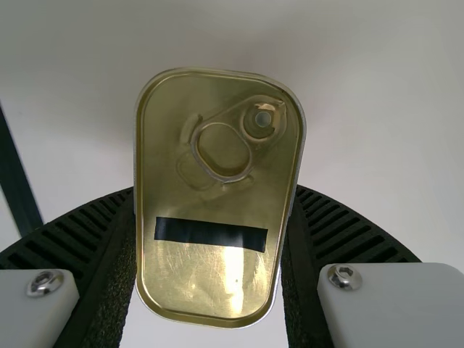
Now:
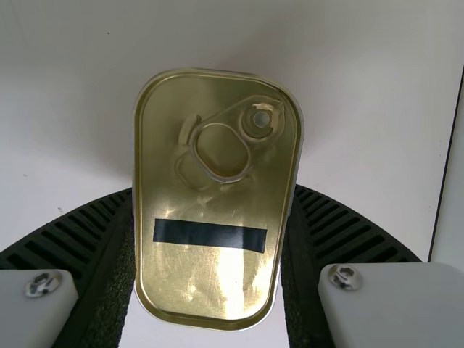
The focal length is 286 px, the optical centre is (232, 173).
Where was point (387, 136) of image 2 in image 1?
[450, 78]
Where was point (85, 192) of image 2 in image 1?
hidden
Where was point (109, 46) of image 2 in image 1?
[205, 26]
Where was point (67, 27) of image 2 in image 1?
[173, 15]
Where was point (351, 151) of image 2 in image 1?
[416, 96]
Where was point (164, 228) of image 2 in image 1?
moved
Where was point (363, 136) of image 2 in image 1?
[426, 81]
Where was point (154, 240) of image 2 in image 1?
moved
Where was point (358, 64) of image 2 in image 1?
[415, 15]
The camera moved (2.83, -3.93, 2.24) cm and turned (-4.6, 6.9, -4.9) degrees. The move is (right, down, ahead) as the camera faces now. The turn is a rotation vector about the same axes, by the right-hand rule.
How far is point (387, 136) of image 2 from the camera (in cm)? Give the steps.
In image 1: (450, 78)
Lens distortion: small
Corrected for the turn = (450, 78) rotated by (4.6, -6.9, 4.9) degrees = (412, 77)
Disparity in y = 77 - 136 = -59 px
Pixels from centre = 77 - 173 = -96 px
Depth = (focal length * move down - pixels from centre * move ahead) / disparity = (286 * (-3.93) - (-96) * 2.24) / (-59) = (-1123.98 - (-215.04)) / (-59) = -908.94 / (-59) = 15.4 cm
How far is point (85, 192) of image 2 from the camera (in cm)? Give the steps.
In image 1: hidden, so can't triangulate
Depth by eye ≈ 14.2 cm
